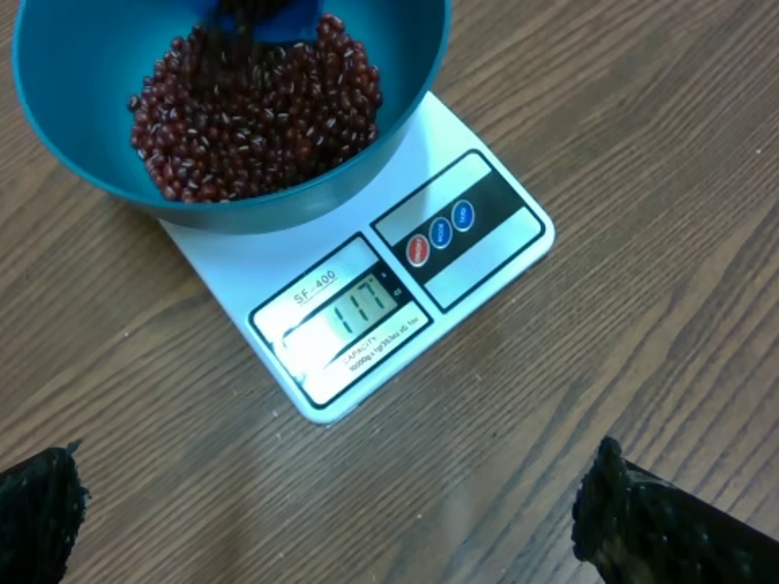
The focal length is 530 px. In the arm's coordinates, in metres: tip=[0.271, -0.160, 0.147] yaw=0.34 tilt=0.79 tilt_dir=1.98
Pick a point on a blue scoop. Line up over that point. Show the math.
Blue scoop: at (289, 26)
Where the gripper would land: (359, 478)
Error right in the picture ≈ -0.033 m
Error up in the picture ≈ 0.211 m
Picture right, in the arm's axes = (cos(yaw), sin(yaw)) = (cos(0.34), sin(0.34)) = (0.943, 0.333)
Picture up, in the arm's axes = (-sin(yaw), cos(yaw)) = (-0.333, 0.943)
Move = error right * picture right + error up * picture up = -0.033 * (0.943, 0.333) + 0.211 * (-0.333, 0.943) = (-0.101, 0.188) m
Target = tip + move = (0.271, -0.160) + (-0.101, 0.188) = (0.170, 0.028) m
Distance to move = sqrt((-0.101)^2 + 0.188^2) = 0.213 m
Lined up already (within 0.02 m)? 0.213 >= 0.02, so no
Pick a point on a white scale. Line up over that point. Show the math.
White scale: at (346, 289)
Where the gripper would land: (359, 478)
Error right in the picture ≈ -0.005 m
Error up in the picture ≈ 0.084 m
Picture right, in the arm's axes = (cos(yaw), sin(yaw)) = (cos(0.34), sin(0.34)) = (0.943, 0.333)
Picture up, in the arm's axes = (-sin(yaw), cos(yaw)) = (-0.333, 0.943)
Move = error right * picture right + error up * picture up = -0.005 * (0.943, 0.333) + 0.084 * (-0.333, 0.943) = (-0.033, 0.078) m
Target = tip + move = (0.271, -0.160) + (-0.033, 0.078) = (0.238, -0.082) m
Distance to move = sqrt((-0.033)^2 + 0.078^2) = 0.085 m
Lined up already (within 0.02 m)? 0.085 >= 0.02, so no
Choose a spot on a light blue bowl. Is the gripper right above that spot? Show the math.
Light blue bowl: at (90, 42)
Where the gripper would land: (359, 478)
Error right in the picture ≈ -0.117 m
Error up in the picture ≈ 0.181 m
Picture right, in the arm's axes = (cos(yaw), sin(yaw)) = (cos(0.34), sin(0.34)) = (0.943, 0.333)
Picture up, in the arm's axes = (-sin(yaw), cos(yaw)) = (-0.333, 0.943)
Move = error right * picture right + error up * picture up = -0.117 * (0.943, 0.333) + 0.181 * (-0.333, 0.943) = (-0.171, 0.132) m
Target = tip + move = (0.271, -0.160) + (-0.171, 0.132) = (0.100, -0.028) m
Distance to move = sqrt((-0.171)^2 + 0.132^2) = 0.216 m
Lined up (within 0.02 m)? 0.216 >= 0.02, so no
